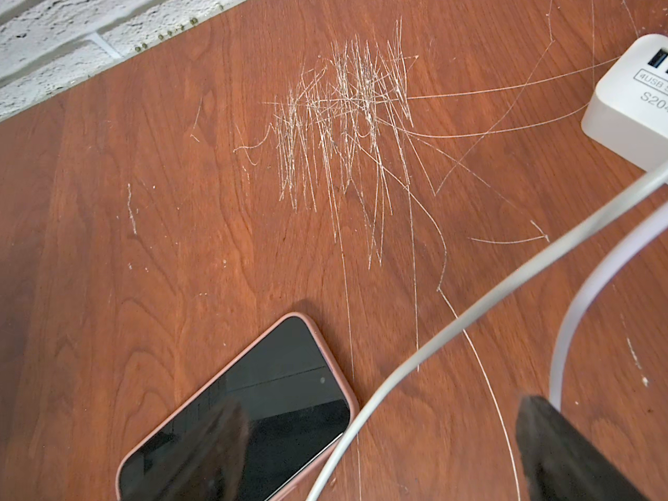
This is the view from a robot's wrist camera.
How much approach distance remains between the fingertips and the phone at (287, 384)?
About 8.6 centimeters along the axis.
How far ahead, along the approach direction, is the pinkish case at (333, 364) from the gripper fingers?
Around 8.8 centimeters forward.
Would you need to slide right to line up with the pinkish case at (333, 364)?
no
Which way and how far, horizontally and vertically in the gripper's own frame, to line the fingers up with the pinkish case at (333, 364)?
The sideways and vertical offset from the gripper's axis to the pinkish case at (333, 364) is 3.1 centimeters to the left and 7.8 centimeters down.
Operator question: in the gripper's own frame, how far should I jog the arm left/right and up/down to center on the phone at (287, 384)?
To center the phone at (287, 384) on the tool axis, the gripper moves 5.9 centimeters to the left and 9.1 centimeters down.
